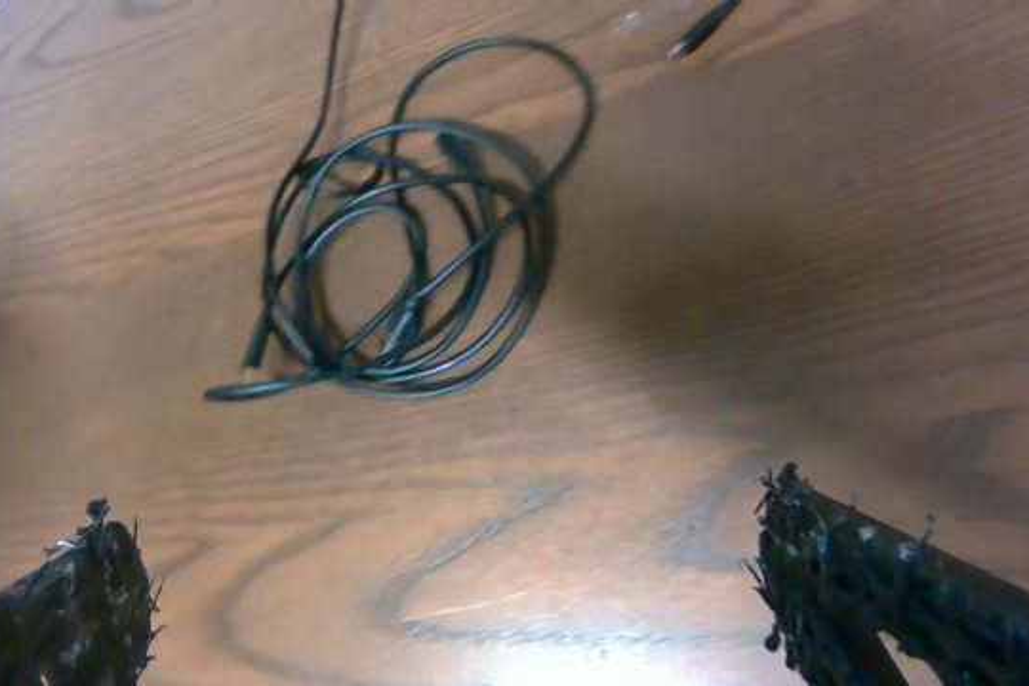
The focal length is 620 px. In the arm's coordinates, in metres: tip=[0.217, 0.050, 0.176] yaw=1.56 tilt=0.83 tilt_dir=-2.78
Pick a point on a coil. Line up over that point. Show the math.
Coil: at (406, 286)
Spot straight below the gripper: (595, 560)
Error right in the picture ≈ -0.086 m
Error up in the picture ≈ 0.136 m
Picture right, in the arm's axes = (cos(yaw), sin(yaw)) = (cos(1.56), sin(1.56)) = (0.011, 1.000)
Picture up, in the arm's axes = (-sin(yaw), cos(yaw)) = (-1.000, 0.011)
Move = error right × picture right + error up × picture up = -0.086 × (0.011, 1.000) + 0.136 × (-1.000, 0.011) = (-0.137, -0.085) m
New position = tip + move = (0.217, 0.050) + (-0.137, -0.085) = (0.080, -0.035) m
Length of the move = √((-0.137)² + (-0.085)²) = 0.161 m
Lined up already (within 0.02 m)? 0.161 ≥ 0.02, so no
